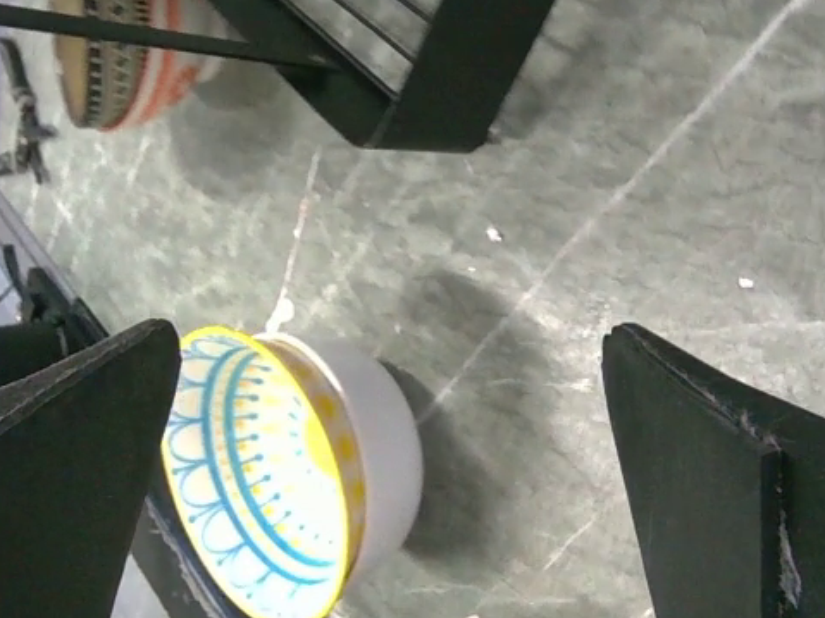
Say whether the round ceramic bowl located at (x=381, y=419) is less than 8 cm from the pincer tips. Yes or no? no
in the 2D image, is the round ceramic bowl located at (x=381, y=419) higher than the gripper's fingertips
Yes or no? no
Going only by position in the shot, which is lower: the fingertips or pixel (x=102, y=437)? pixel (x=102, y=437)
